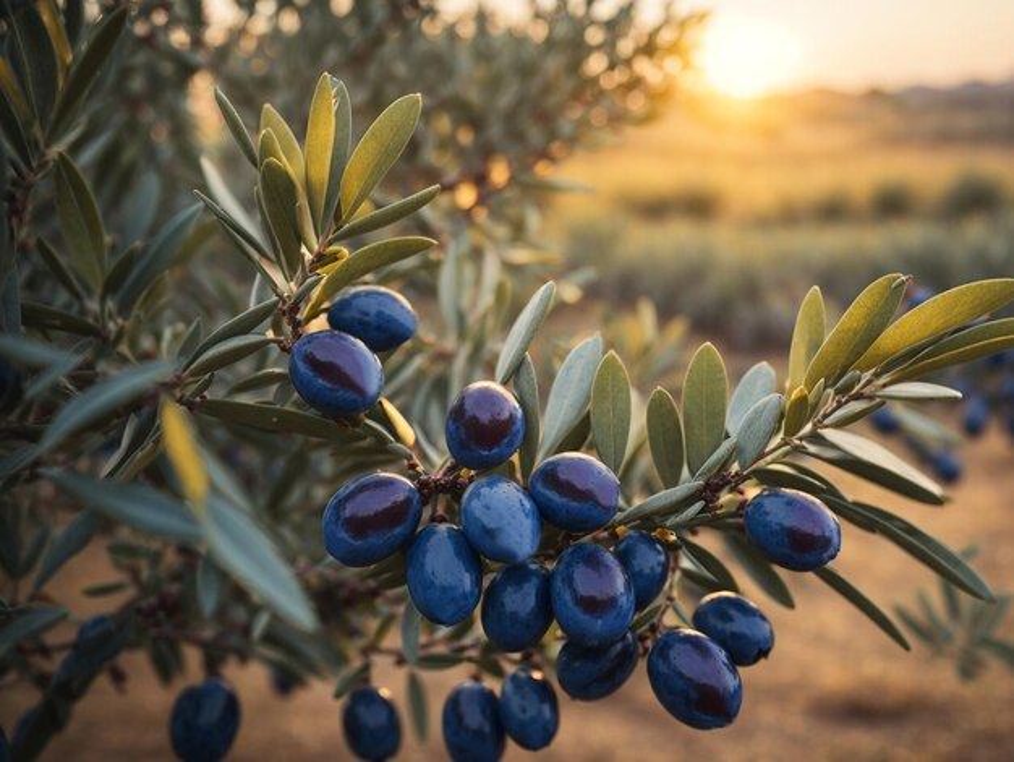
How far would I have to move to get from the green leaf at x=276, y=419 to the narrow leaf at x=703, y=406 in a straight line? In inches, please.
Roughly 3.9 inches.
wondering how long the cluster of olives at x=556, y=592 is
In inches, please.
Around 3.9 inches long.
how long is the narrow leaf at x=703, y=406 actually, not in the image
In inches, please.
Roughly 1.2 inches.
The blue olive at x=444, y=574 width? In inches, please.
0.6 inches wide.
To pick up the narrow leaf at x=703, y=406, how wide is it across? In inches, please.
It measures about 0.4 inches.
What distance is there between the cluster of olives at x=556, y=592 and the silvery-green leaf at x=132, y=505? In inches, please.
Estimated: 3.6 inches.
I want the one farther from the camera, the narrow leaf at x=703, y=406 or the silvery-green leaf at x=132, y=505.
Farther: the narrow leaf
